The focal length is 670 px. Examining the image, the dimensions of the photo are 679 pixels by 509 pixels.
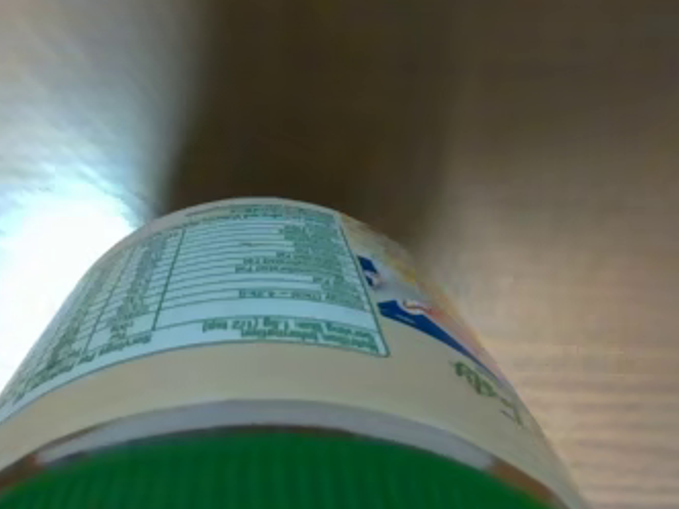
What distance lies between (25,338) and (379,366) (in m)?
0.106

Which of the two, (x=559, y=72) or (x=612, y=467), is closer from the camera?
(x=559, y=72)

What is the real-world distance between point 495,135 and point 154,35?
0.225 ft

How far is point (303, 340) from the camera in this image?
0.066 m

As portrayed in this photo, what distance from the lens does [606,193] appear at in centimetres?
14.2

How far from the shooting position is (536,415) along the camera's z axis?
15.9 cm

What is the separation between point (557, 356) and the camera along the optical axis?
0.154 meters

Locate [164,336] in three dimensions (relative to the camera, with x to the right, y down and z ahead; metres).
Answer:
(-0.018, 0.008, 0.067)

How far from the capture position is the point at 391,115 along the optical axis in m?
0.133

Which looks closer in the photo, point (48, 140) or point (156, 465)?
point (156, 465)

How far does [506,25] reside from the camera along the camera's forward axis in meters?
0.130

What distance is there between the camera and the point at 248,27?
0.408 ft

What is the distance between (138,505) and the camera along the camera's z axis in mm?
47

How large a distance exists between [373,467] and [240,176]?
9.0 centimetres

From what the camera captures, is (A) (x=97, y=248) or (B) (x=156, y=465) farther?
(A) (x=97, y=248)

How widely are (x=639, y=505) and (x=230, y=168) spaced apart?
0.129 meters

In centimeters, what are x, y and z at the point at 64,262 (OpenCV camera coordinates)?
(-5.9, 0.2, 13.5)

